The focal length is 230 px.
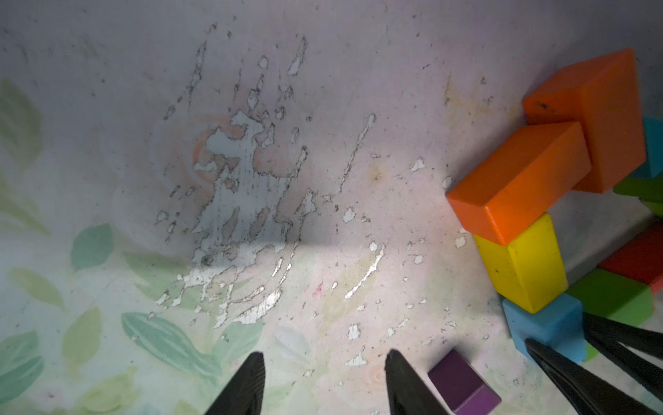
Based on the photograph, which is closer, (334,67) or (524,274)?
(334,67)

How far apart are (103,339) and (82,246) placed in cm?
5.0

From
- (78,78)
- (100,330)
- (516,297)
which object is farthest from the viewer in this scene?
(516,297)

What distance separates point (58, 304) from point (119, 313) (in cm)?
2.6

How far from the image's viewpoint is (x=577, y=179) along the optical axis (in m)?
0.12

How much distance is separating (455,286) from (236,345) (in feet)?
0.49

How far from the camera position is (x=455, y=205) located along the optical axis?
0.14 meters

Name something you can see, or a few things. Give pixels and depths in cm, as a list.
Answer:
- purple cube (463, 384): 15.9 cm

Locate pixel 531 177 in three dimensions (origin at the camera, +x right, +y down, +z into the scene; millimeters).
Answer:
(103, -18, 116)

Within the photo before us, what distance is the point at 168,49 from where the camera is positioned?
0.317 feet

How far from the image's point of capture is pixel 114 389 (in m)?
0.13

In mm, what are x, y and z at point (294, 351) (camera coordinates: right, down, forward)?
(-20, 81, 150)

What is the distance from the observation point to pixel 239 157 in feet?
0.37

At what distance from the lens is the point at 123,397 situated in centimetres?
13.5

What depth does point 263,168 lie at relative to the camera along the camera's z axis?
0.12 meters

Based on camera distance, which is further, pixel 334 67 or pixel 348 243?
pixel 348 243

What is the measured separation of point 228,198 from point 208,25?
0.07 metres

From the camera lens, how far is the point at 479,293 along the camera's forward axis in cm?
16.8
